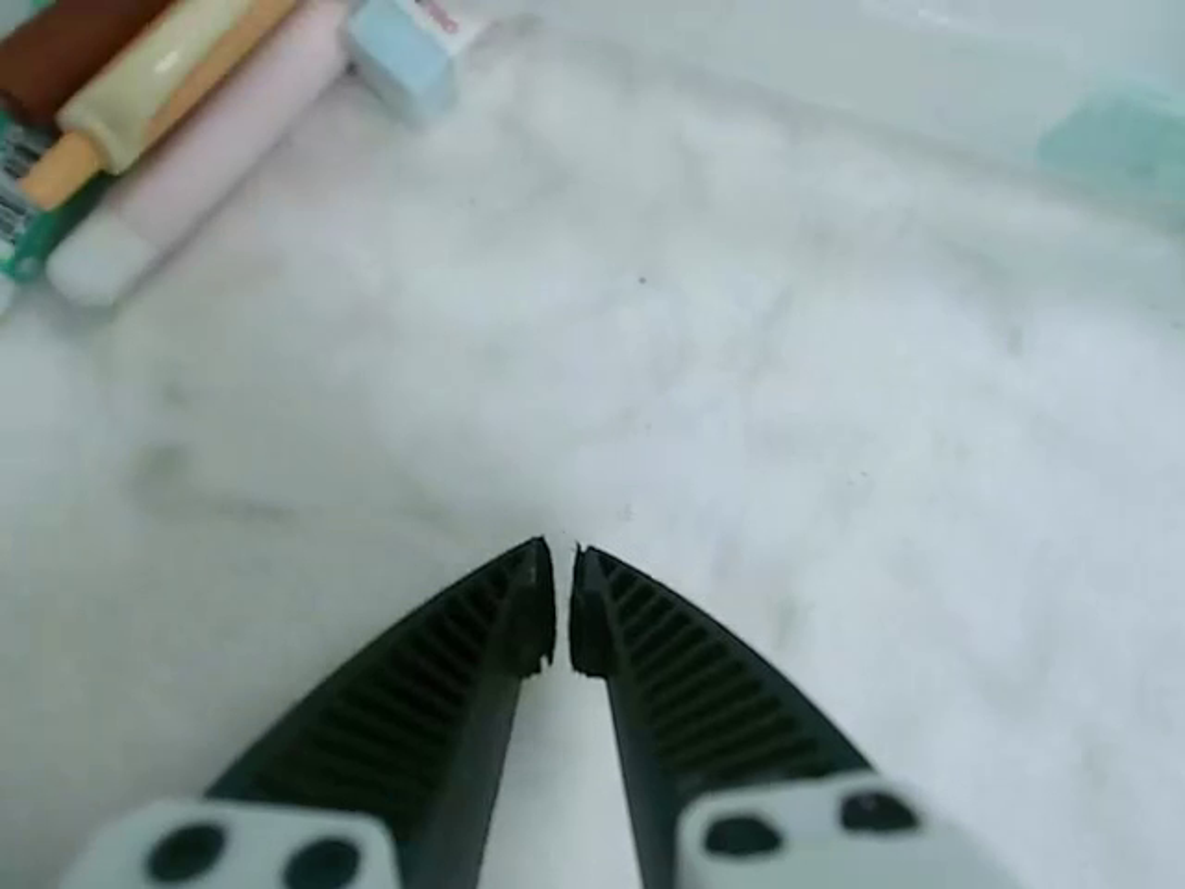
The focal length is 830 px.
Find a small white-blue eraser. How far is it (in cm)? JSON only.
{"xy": [404, 47], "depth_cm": 12.9}
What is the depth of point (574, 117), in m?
0.14
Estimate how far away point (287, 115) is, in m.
0.13
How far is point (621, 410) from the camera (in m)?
0.14
